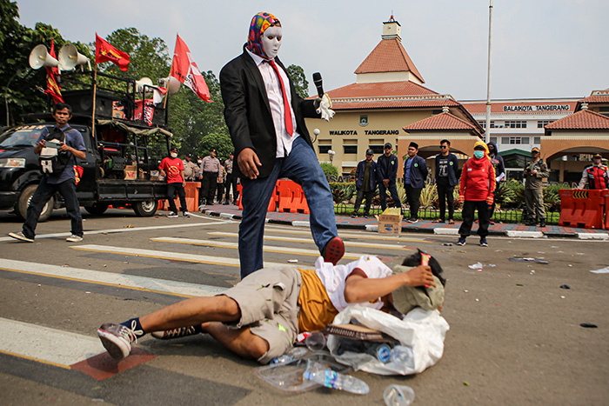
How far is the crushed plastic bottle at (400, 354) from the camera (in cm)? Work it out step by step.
Edges: (391, 356), (413, 356)
True span ≈ 12.2 cm
Apparent span = 413 - 391 = 22 px
Focal length ≈ 470 px
Depth = focal length · true span / apparent span = 470 · 12.2 / 22 = 260.6 cm
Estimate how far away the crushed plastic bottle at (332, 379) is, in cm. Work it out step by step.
Edges: (305, 369), (369, 390)
True span ≈ 35.9 cm
Apparent span = √((369 - 305)² + (390 - 369)²) = 67 px
Depth = focal length · true span / apparent span = 470 · 35.9 / 67 = 251.8 cm
